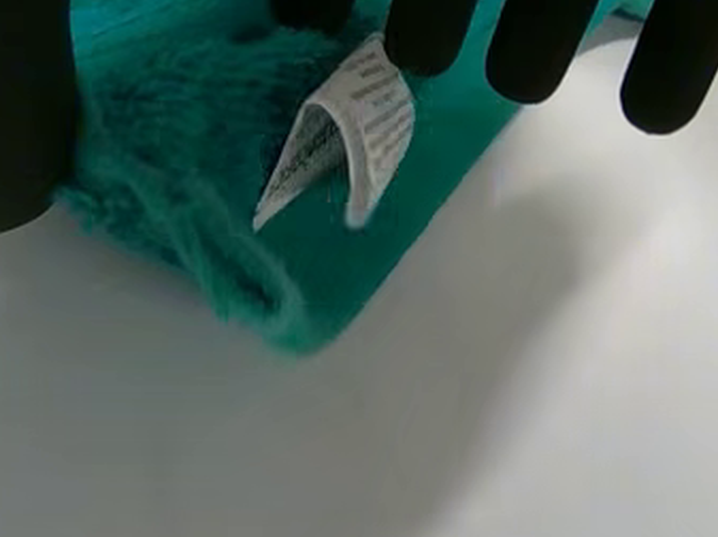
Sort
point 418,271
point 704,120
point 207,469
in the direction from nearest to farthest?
point 207,469
point 418,271
point 704,120

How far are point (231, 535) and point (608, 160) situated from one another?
0.480 feet

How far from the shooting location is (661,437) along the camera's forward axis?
15.7 cm

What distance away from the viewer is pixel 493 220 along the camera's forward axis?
0.18m

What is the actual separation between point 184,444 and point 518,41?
86 millimetres

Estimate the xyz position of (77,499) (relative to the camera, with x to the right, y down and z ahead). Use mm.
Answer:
(-34, 28, 104)

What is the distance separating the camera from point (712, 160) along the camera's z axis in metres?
0.24

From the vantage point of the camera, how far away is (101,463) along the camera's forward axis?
108mm

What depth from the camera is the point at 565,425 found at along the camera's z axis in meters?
0.15

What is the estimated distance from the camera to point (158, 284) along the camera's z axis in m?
0.13

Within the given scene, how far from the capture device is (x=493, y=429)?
0.458ft

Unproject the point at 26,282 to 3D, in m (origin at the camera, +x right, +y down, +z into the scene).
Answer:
(-0.046, 0.002, 0.118)

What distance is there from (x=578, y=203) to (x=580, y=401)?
0.06 meters

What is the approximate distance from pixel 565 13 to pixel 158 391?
0.290 ft

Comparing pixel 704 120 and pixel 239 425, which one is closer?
pixel 239 425

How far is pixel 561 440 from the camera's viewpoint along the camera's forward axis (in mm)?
145

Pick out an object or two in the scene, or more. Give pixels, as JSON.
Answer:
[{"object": "white label", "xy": [346, 131]}]
